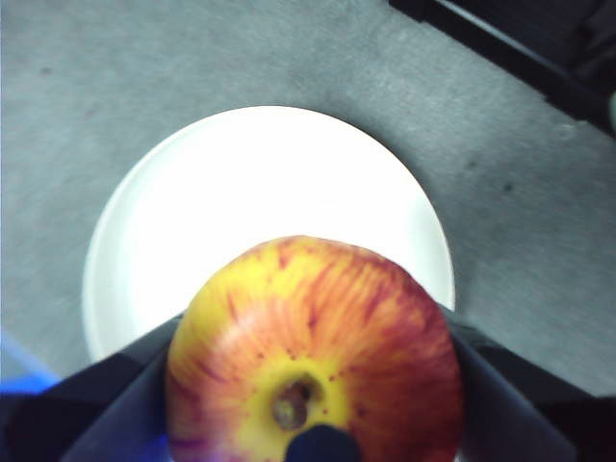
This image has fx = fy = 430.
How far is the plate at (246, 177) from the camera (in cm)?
24.0
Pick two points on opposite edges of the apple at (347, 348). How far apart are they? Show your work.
Physical span ≈ 6.0 cm
Edges: (169, 348), (452, 348)
Span in the image = 452 − 169 = 283 px
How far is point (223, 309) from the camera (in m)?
0.086
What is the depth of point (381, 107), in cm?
26.3
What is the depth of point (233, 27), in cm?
27.4
